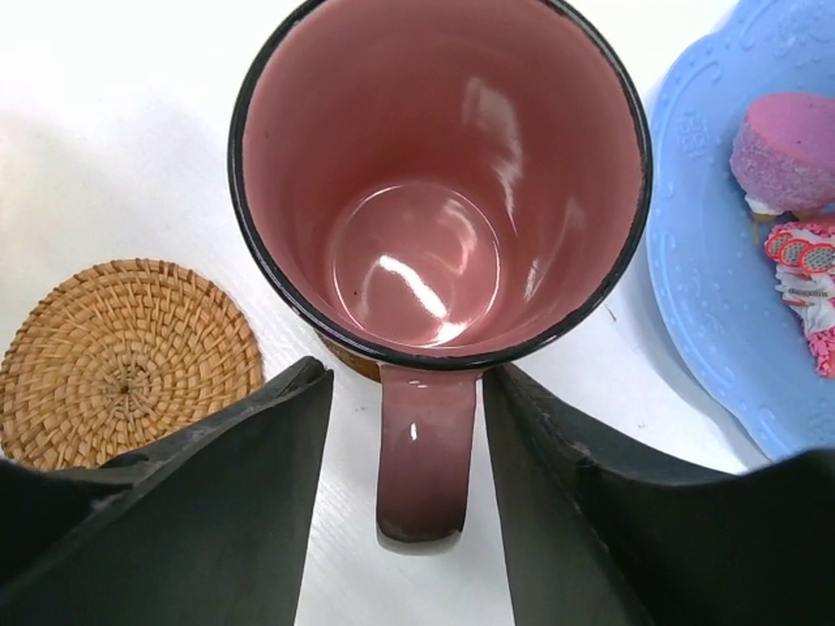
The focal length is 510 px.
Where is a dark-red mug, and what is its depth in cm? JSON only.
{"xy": [441, 168], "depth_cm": 15.9}
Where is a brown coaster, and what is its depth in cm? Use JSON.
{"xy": [135, 348], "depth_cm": 21.2}
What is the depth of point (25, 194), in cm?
22.3
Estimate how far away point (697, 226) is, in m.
0.227
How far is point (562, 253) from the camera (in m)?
0.133
